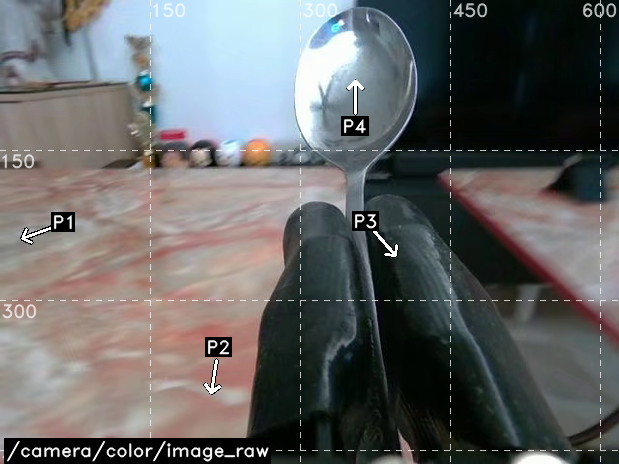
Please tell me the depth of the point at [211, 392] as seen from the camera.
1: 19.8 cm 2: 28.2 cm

2

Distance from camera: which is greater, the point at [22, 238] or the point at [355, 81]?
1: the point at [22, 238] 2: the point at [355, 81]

1

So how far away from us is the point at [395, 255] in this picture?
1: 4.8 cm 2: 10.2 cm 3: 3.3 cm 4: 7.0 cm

4

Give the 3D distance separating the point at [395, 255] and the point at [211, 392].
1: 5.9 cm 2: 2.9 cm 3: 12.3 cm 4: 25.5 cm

4

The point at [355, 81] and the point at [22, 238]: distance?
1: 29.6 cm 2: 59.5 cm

2

